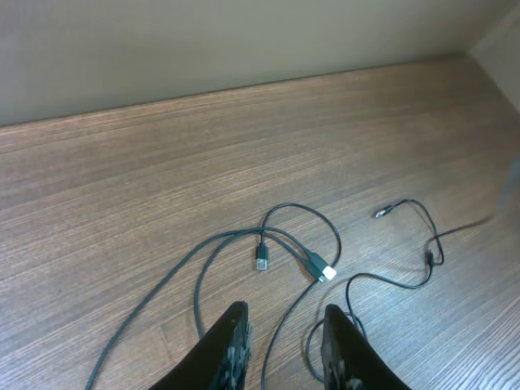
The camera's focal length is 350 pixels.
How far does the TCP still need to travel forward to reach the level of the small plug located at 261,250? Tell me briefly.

0.299 metres more.

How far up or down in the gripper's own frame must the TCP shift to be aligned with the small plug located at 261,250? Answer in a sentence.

It's 0.186 metres down.

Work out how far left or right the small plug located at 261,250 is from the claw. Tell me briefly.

Maybe 0.036 metres to the left.

